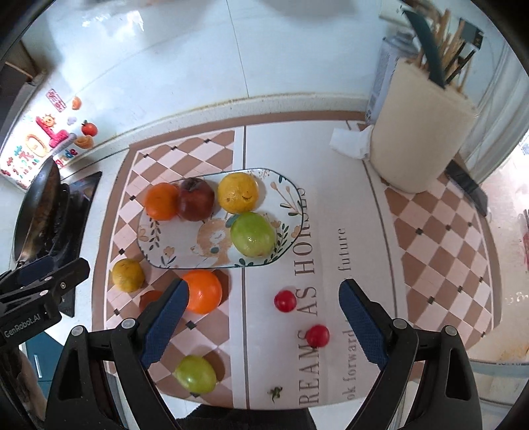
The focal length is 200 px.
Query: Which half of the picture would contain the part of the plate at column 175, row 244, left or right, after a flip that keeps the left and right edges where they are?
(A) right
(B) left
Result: B
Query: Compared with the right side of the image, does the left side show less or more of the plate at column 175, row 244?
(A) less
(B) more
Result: B
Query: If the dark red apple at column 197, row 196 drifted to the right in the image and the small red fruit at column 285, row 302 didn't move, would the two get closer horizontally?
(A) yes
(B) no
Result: A
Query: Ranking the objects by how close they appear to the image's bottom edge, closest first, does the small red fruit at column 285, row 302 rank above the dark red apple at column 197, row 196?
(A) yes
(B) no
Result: A
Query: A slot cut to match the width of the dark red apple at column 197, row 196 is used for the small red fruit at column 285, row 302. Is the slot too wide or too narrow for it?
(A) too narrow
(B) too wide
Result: B
